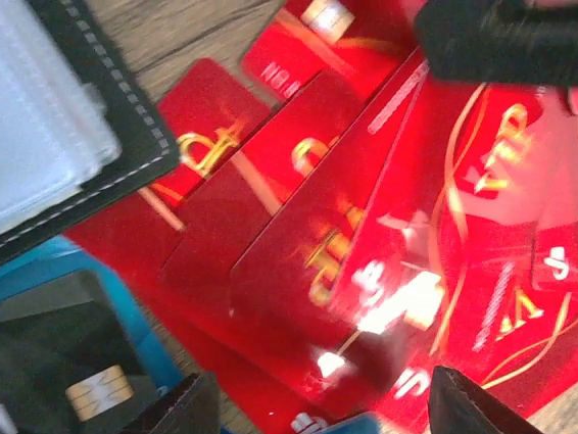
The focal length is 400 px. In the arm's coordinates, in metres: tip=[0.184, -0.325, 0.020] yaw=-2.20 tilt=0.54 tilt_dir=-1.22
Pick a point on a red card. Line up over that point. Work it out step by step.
Red card: at (357, 38)
Spot straight below the gripper: (313, 381)
Offset right in the picture: about 0.013 m
Offset up in the picture: about 0.091 m
Picture right, in the arm's axes = (cos(yaw), sin(yaw)) = (cos(-2.20), sin(-2.20)) = (-0.589, -0.808)
Picture up, in the arm's axes = (-sin(yaw), cos(yaw)) = (0.808, -0.589)
Move = offset right * picture right + offset up * picture up = 0.013 * (-0.589, -0.808) + 0.091 * (0.808, -0.589) = (0.066, -0.064) m
New position = tip + move = (0.184, -0.325) + (0.066, -0.064) = (0.250, -0.389) m
Distance to move = sqrt(0.066^2 + (-0.064)^2) = 0.092 m
Already lined up (within 0.02 m)? 0.092 >= 0.02, so no
